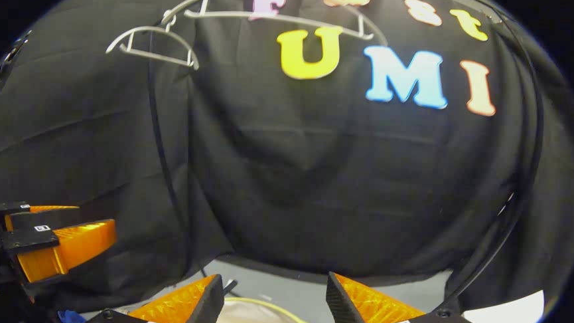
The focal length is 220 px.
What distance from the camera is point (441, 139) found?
62.9cm

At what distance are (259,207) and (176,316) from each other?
0.806 meters

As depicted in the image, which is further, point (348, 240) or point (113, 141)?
point (348, 240)

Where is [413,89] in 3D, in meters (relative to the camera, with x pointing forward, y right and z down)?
(0.626, 0.450, -0.307)

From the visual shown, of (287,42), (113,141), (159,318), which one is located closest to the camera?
(159,318)

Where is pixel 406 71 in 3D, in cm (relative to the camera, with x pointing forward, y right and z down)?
(61.8, 42.8, -38.3)

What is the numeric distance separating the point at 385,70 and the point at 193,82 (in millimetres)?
800

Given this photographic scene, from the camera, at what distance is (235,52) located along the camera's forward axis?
2.549 feet

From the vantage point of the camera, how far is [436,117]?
0.620 metres

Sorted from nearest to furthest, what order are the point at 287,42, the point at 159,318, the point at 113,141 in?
the point at 159,318
the point at 113,141
the point at 287,42

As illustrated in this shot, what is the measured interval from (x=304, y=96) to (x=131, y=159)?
2.251ft

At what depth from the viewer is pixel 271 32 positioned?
2.358 feet

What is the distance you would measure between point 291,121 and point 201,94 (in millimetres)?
439

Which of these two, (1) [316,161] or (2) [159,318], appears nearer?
(2) [159,318]

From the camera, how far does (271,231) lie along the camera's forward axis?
2.811 feet

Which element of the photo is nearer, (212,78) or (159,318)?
(159,318)

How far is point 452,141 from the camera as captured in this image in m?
0.614

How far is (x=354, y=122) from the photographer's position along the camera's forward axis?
710mm

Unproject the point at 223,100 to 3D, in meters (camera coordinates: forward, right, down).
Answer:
(0.827, -0.258, -0.296)

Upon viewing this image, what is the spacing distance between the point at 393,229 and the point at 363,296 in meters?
0.766

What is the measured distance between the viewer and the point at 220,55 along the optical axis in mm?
789

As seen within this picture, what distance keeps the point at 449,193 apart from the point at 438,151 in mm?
193

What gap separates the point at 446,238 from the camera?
0.669m
